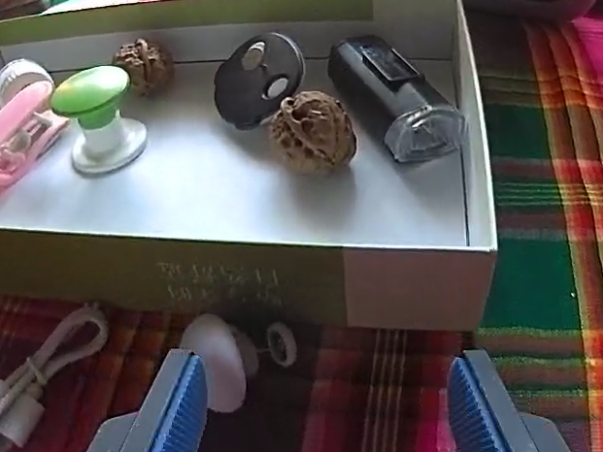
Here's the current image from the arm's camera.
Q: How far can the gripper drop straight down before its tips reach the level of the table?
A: 2.7 centimeters
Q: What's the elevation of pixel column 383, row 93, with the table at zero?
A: 2.2 centimeters
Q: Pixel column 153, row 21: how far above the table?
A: 2.7 centimeters
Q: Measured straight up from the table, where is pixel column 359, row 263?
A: 3.2 centimeters
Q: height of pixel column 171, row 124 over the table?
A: 0.0 centimeters
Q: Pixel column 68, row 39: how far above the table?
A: 2.2 centimeters
